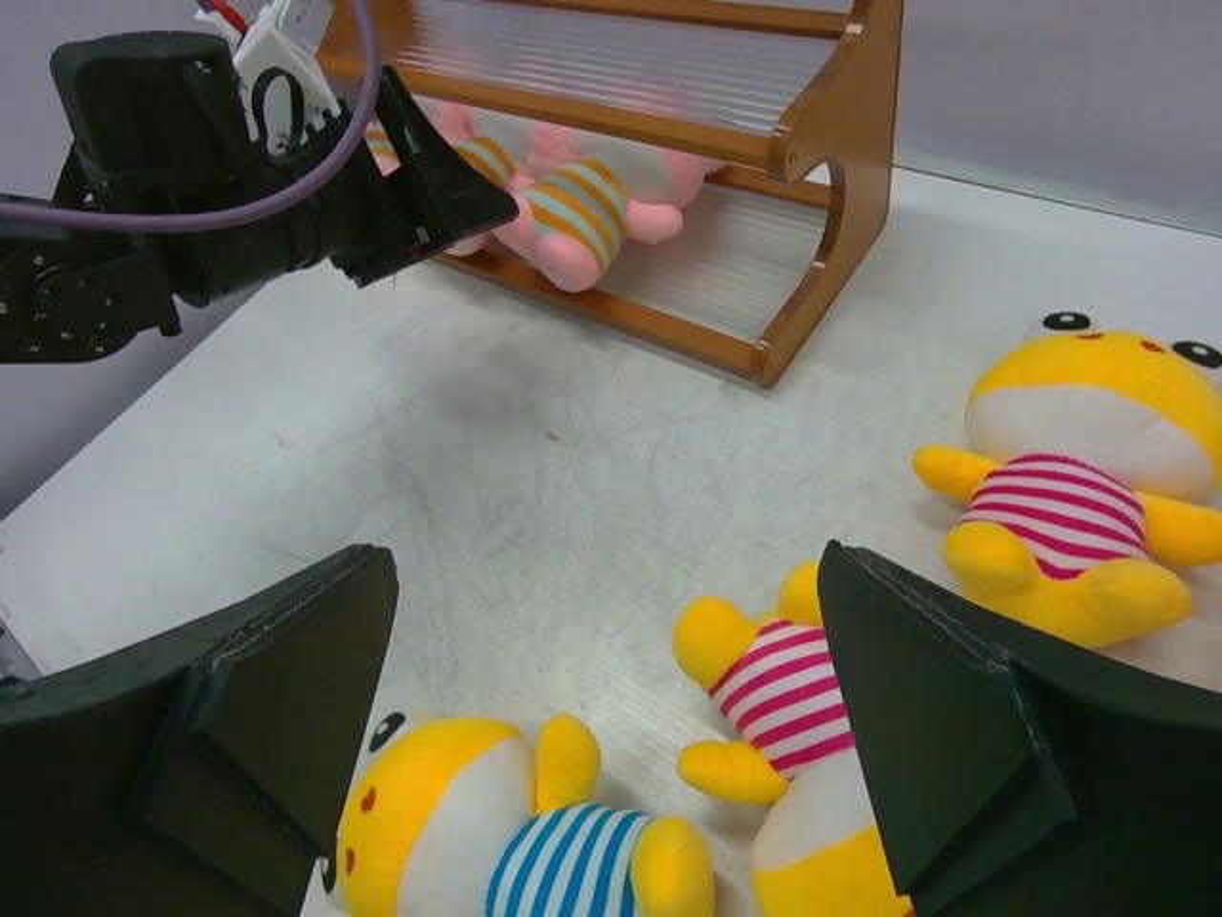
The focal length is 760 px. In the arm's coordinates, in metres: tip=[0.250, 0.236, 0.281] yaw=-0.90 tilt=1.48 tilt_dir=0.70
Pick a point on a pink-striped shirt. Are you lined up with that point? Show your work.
Pink-striped shirt: pixel (1079, 516)
Spot straight below the gripper: (735, 786)
Offset right in the picture ~ 0.173 m
Offset up in the picture ~ 0.107 m
Picture right, in the arm's axes = (cos(yaw), sin(yaw)) = (cos(-0.90), sin(-0.90)) = (0.622, -0.783)
Picture up, in the arm's axes = (-sin(yaw), cos(yaw)) = (0.783, 0.622)
Move = offset right * picture right + offset up * picture up = 0.173 * (0.622, -0.783) + 0.107 * (0.783, 0.622) = (0.191, -0.069) m
Goal = tip + move = (0.250, 0.236) + (0.191, -0.069) = (0.441, 0.167) m
Length of the move = sqrt(0.191**2 + (-0.069)**2) = 0.203 m
Lined up (within 0.02 m)? 0.203 >= 0.02, so no
